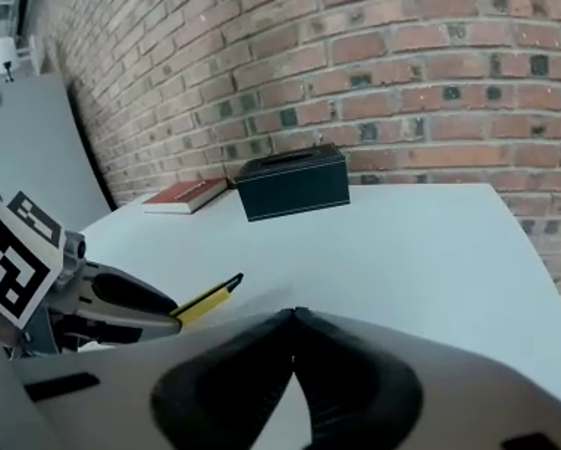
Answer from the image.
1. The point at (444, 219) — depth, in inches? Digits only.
11.1
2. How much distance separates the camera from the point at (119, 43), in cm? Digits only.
54.7
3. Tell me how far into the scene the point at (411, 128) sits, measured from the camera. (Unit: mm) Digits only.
362
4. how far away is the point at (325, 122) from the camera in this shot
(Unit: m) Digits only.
0.436
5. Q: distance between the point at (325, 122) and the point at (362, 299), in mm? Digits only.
368
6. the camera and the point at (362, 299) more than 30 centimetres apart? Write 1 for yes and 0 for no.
0
